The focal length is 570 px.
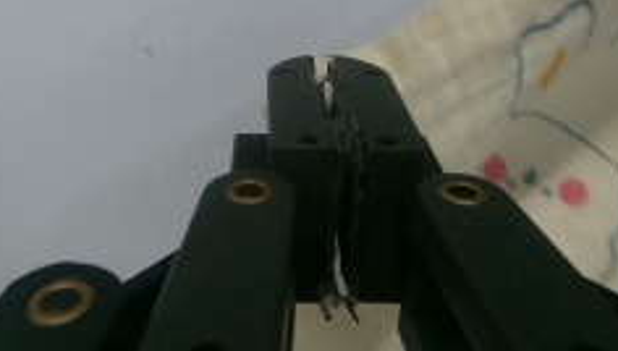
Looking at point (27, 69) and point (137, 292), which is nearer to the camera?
point (137, 292)

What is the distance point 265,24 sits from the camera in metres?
0.202

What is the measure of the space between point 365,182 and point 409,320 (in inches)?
0.83

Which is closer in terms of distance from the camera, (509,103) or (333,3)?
(509,103)

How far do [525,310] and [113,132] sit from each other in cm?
15.3

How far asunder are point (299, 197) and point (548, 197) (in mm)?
101

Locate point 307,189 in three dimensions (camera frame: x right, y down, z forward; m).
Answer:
(0.000, 0.002, 0.086)

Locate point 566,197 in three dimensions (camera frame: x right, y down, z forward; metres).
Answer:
(0.071, 0.006, 0.161)

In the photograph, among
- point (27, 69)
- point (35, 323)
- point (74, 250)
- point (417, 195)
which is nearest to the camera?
point (35, 323)

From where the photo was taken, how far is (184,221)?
16.8 cm

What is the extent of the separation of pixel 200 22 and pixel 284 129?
0.130 meters

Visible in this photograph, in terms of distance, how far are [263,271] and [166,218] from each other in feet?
0.363

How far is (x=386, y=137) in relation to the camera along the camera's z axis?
0.288 ft

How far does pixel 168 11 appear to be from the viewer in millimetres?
206

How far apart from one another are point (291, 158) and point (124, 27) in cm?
14.5

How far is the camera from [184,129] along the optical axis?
182mm

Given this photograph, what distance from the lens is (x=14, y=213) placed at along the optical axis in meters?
0.169

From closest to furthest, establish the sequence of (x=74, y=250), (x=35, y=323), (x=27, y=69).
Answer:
(x=35, y=323) → (x=74, y=250) → (x=27, y=69)

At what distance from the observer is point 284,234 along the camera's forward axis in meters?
0.070

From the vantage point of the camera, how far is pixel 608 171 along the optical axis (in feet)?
0.542

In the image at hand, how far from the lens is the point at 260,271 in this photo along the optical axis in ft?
0.210

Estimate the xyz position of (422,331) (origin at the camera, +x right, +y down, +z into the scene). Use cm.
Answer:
(1.5, 2.1, 8.1)

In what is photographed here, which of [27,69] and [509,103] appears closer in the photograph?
[509,103]
